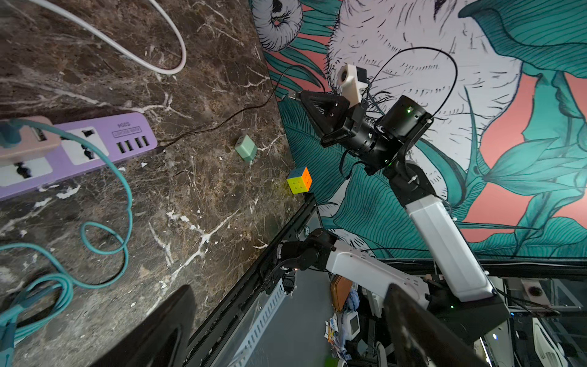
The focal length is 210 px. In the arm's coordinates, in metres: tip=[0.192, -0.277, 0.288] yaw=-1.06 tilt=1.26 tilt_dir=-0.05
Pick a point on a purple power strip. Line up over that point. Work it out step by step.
Purple power strip: pixel (121, 133)
Spot straight below the gripper: (74, 291)
Offset right in the picture ≈ -0.026 m (measured parallel to the ground, though from here the point appears right of the landing spot)
Offset up in the picture ≈ 0.165 m
Picture right, in the arm's axes = (cos(yaw), sin(yaw)) = (cos(-1.06), sin(-1.06)) = (0.489, -0.872)
Picture up, in the arm's axes = (-sin(yaw), cos(yaw)) = (0.872, 0.489)
Move = offset right × picture right + offset up × picture up = -0.026 × (0.489, -0.872) + 0.165 × (0.872, 0.489) = (0.131, 0.103) m
Goal = tip + move = (0.192, -0.277) + (0.131, 0.103) = (0.323, -0.174) m
Distance to move = √(0.131² + 0.103²) = 0.167 m
Lined up to begin with (within 0.02 m)? 0.167 ≥ 0.02, so no
